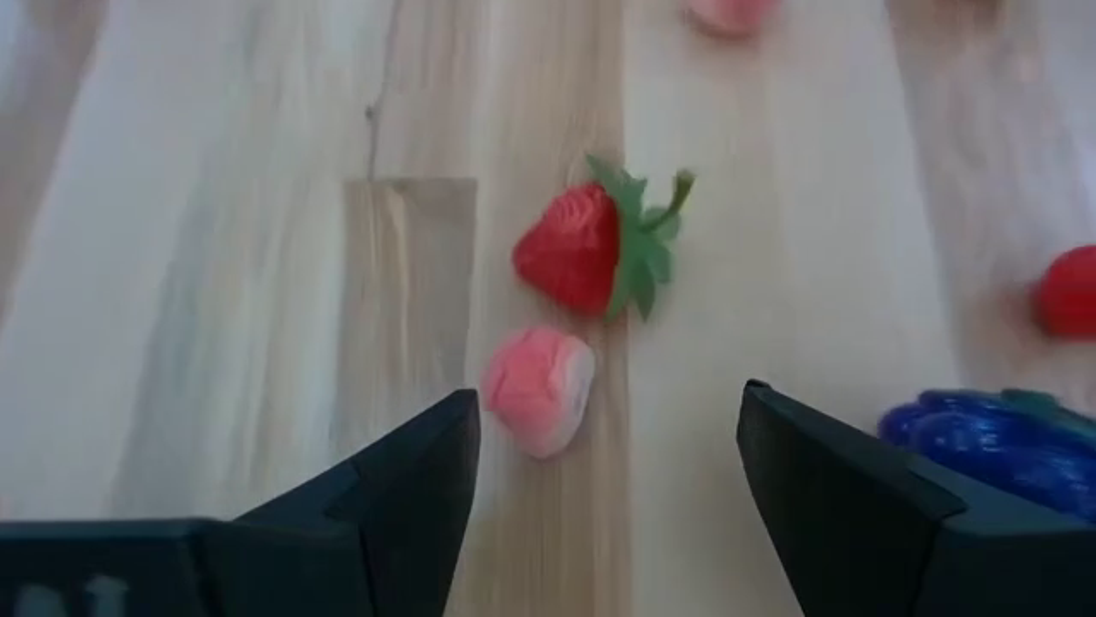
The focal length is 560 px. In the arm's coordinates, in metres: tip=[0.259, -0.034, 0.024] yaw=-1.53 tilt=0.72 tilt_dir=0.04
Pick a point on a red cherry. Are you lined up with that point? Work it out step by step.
Red cherry: at (1067, 285)
Spot straight below the gripper: (593, 437)
Offset right in the image ≈ 0.116 m
Offset up in the image ≈ 0.033 m
Image right, in the arm's axes = (cos(yaw), sin(yaw)) = (cos(-1.53), sin(-1.53)) = (0.041, -0.999)
Image up, in the arm's axes = (-sin(yaw), cos(yaw)) = (0.999, 0.041)
Move = offset right * image right + offset up * image up = 0.116 * (0.041, -0.999) + 0.033 * (0.999, 0.041) = (0.038, -0.115) m
Goal = tip + move = (0.259, -0.034) + (0.038, -0.115) = (0.297, -0.149) m
Length of the move = sqrt(0.038^2 + (-0.115)^2) = 0.121 m
Lined up (within 0.02 m)? 0.121 >= 0.02, so no
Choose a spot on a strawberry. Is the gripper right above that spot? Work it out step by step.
Strawberry: at (591, 256)
Spot straight below the gripper: (593, 437)
Offset right in the image ≈ 0.000 m
Offset up in the image ≈ 0.039 m
Image right, in the arm's axes = (cos(yaw), sin(yaw)) = (cos(-1.53), sin(-1.53)) = (0.041, -0.999)
Image up, in the arm's axes = (-sin(yaw), cos(yaw)) = (0.999, 0.041)
Move = offset right * image right + offset up * image up = 0.000 * (0.041, -0.999) + 0.039 * (0.999, 0.041) = (0.039, 0.002) m
Goal = tip + move = (0.259, -0.034) + (0.039, 0.002) = (0.298, -0.032) m
Length of the move = sqrt(0.039^2 + 0.002^2) = 0.039 m
Lined up (within 0.02 m)? 0.039 >= 0.02, so no
